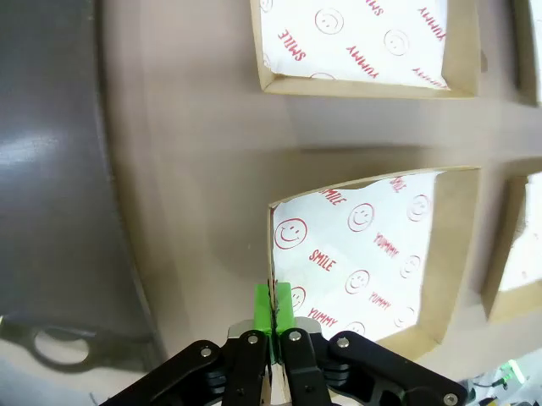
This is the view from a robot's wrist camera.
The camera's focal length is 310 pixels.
- farther one between the spot at (356, 63) and the spot at (290, 331): spot at (356, 63)
- spatial distance the spot at (30, 270) to the spot at (290, 331) (cm): 27
- straight-line distance the spot at (268, 323) to the spot at (502, 205) (cm): 22
- depth reading for the spot at (246, 274) (cm): 22
- the spot at (502, 205) camera range (cm): 20
